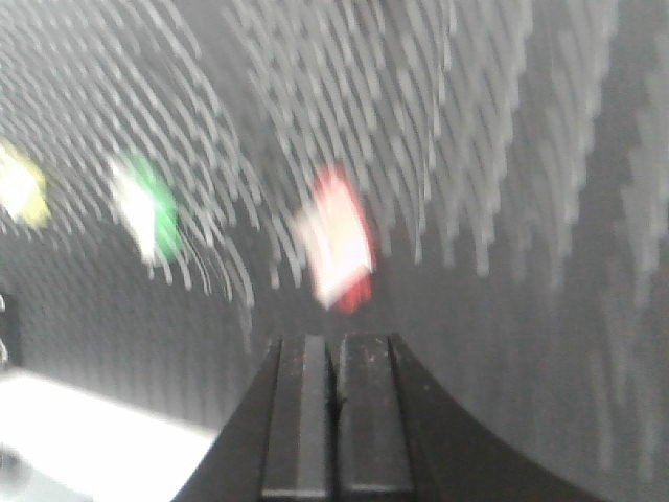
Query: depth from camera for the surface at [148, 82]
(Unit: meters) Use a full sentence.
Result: Along the camera's viewing axis, the surface at [148, 82] is 0.274m out.
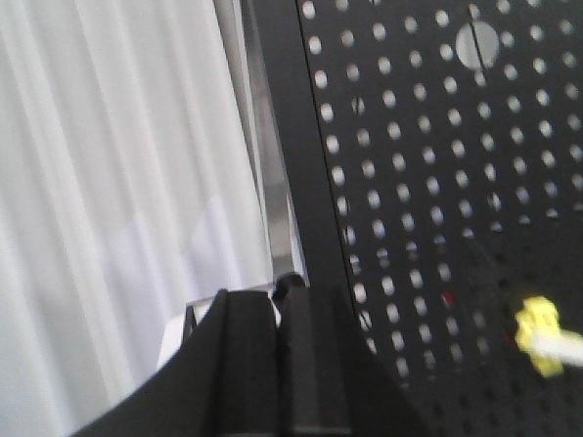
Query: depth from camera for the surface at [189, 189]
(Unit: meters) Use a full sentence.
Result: Along the camera's viewing axis, the surface at [189, 189] is 0.960m out.
